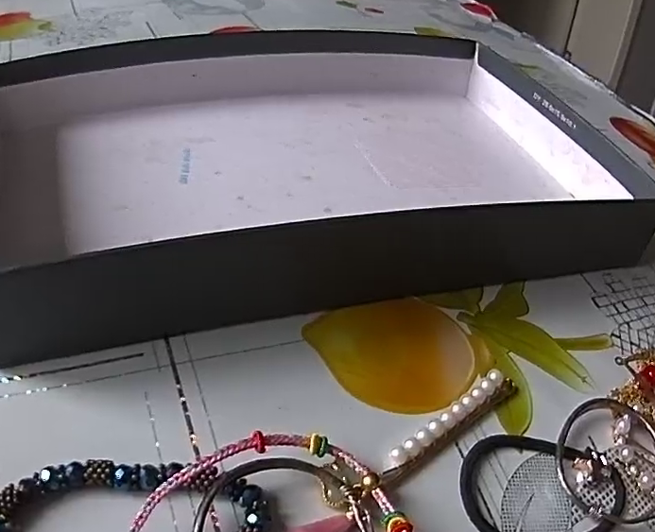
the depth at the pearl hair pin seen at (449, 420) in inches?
6.8in
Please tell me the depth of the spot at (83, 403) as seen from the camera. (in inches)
6.2in
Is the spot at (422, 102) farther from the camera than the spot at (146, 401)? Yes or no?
Yes
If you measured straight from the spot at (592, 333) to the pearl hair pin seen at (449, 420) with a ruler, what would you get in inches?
3.6in
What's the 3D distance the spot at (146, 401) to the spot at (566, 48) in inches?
103.5in
